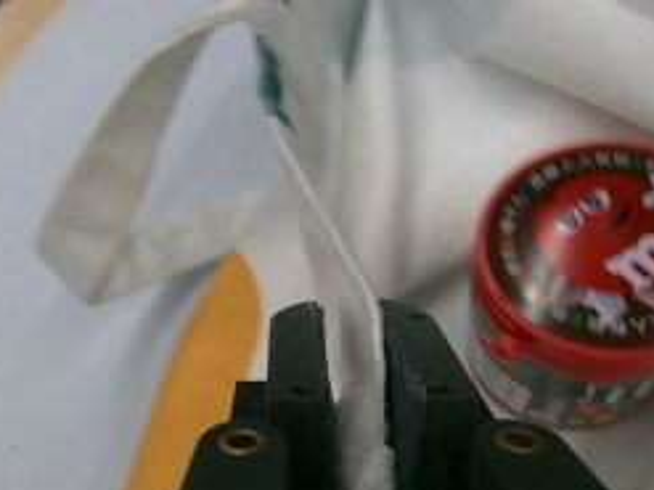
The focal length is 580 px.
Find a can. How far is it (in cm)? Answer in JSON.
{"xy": [612, 260], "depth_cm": 13.9}
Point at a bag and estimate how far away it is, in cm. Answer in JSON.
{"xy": [422, 94], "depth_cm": 21.5}
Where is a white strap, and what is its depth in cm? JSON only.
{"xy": [149, 252], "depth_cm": 25.9}
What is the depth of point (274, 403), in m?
0.081
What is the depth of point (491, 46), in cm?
20.9
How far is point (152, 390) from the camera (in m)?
0.243
